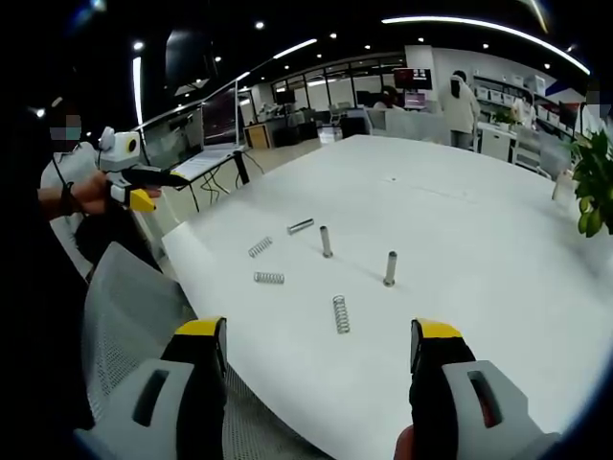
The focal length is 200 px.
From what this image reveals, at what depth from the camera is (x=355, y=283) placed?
28.7 centimetres

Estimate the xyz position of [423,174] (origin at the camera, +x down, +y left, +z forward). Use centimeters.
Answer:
(-18.7, -34.4, 55.3)

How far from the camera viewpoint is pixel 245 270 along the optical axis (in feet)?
1.14

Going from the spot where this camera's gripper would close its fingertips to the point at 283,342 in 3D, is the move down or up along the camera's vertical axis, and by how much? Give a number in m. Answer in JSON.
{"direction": "down", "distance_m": 0.075}

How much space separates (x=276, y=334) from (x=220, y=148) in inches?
26.96

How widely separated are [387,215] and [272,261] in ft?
0.83

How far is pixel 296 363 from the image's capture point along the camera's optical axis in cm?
20.3

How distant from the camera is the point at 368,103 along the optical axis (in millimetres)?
4385

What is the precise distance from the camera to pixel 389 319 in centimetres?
22.9

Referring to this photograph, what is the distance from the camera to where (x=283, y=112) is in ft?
15.12

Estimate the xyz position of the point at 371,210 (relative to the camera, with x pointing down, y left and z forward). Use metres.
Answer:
(-0.053, -0.126, 0.435)

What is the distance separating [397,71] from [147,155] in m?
6.33

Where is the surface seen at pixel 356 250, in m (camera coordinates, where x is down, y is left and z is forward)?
(0.028, -0.073, 0.342)

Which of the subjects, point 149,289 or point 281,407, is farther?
point 149,289

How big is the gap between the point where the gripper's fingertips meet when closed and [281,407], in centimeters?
13.7

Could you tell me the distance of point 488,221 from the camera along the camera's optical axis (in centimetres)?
32.8

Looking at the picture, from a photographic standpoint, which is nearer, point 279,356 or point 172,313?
point 279,356

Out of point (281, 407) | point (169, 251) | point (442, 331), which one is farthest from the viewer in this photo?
point (169, 251)

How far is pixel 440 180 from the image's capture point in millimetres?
511

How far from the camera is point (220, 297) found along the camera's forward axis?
0.990 ft

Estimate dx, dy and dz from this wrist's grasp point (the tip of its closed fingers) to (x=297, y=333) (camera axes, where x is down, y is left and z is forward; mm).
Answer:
(65, 26, 111)

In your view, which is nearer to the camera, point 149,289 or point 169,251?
point 149,289

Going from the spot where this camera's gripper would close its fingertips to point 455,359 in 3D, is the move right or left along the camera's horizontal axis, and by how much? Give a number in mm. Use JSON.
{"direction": "right", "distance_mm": 58}

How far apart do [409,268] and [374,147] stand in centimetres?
76.3

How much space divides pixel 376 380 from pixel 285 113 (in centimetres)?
552.5

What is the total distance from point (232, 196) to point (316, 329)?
0.56 meters

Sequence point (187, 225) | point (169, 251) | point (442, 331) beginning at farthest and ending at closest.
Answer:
point (187, 225)
point (169, 251)
point (442, 331)
